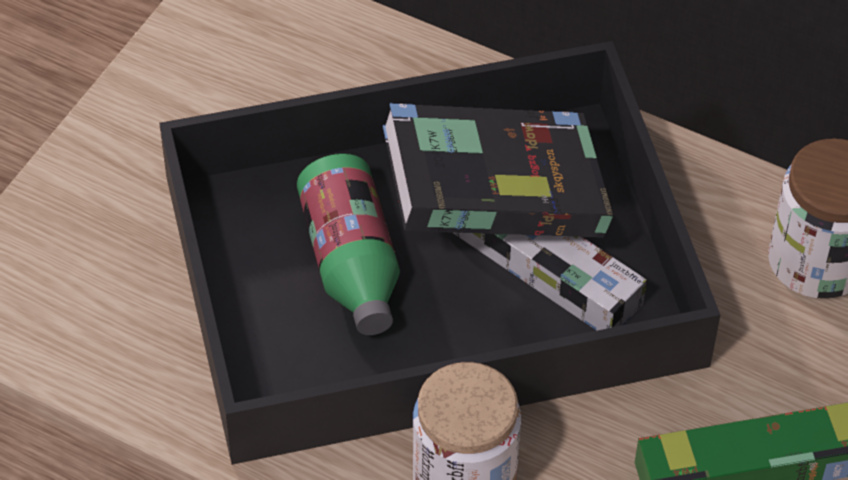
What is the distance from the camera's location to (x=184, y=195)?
187.0 cm

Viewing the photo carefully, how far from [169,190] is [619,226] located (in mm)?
390

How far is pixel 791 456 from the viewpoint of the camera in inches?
69.56

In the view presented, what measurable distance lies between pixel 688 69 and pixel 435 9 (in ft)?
0.993

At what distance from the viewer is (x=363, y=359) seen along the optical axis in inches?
73.25

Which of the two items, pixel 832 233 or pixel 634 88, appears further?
pixel 634 88

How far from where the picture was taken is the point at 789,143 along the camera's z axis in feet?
7.704

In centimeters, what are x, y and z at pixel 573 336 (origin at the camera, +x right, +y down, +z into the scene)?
(11.8, 7.6, 178.9)

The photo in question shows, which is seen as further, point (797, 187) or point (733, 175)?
point (733, 175)

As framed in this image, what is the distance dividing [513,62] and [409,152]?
0.169m

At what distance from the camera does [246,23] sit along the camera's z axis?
2.087m

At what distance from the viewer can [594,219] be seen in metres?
1.850

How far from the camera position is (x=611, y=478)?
1798 mm

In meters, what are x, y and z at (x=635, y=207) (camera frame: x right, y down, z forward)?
(0.183, -0.028, 1.958)

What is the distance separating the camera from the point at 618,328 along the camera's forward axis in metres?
1.794

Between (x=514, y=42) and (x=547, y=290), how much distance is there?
24.17 inches

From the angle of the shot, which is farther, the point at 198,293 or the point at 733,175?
the point at 733,175
